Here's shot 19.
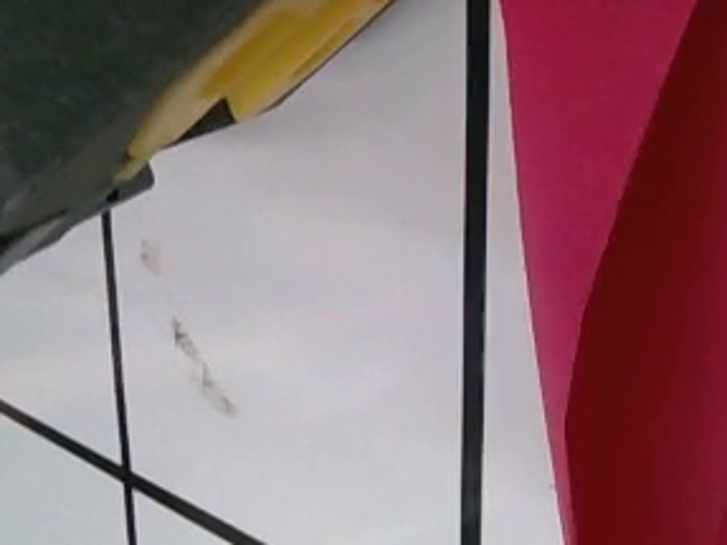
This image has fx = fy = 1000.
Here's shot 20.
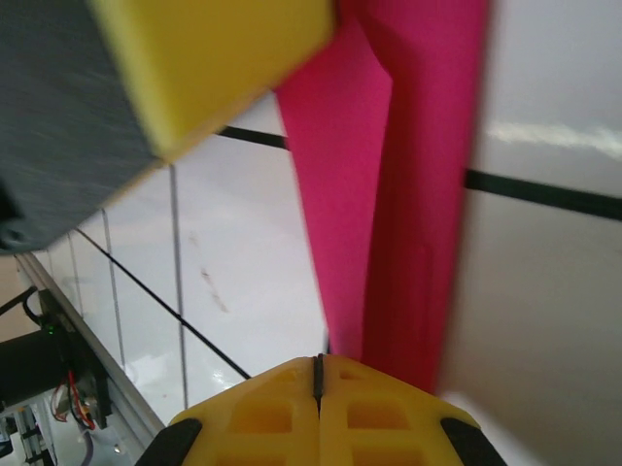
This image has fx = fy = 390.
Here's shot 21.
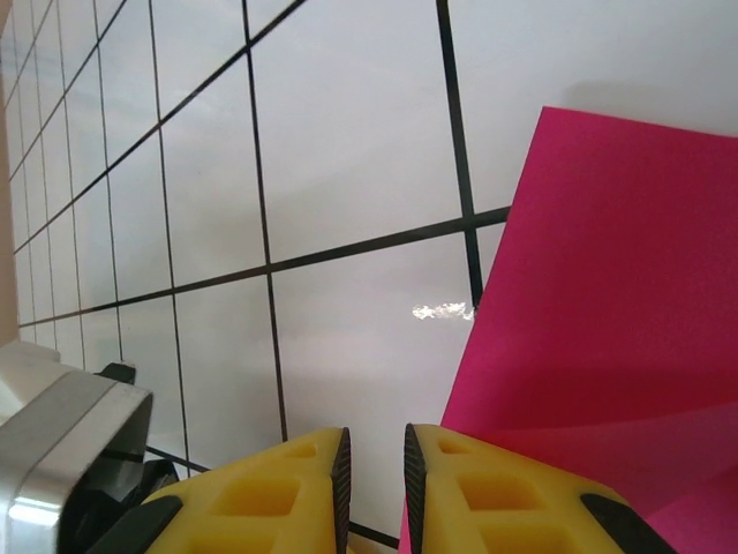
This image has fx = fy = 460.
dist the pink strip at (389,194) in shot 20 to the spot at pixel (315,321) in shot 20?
about 5.4 centimeters

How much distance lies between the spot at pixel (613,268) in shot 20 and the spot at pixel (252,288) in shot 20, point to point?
about 11.1 centimeters

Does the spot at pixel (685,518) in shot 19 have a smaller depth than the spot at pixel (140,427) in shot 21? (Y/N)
Y

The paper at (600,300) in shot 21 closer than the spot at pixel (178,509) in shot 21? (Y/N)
N

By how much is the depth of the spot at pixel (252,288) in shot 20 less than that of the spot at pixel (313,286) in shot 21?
2.9 centimeters

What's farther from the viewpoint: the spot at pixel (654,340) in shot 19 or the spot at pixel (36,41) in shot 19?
the spot at pixel (654,340) in shot 19

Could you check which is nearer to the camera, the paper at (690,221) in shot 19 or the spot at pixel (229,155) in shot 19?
the paper at (690,221) in shot 19

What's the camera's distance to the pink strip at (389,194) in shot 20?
about 8.9 centimeters

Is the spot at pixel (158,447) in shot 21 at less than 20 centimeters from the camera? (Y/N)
N

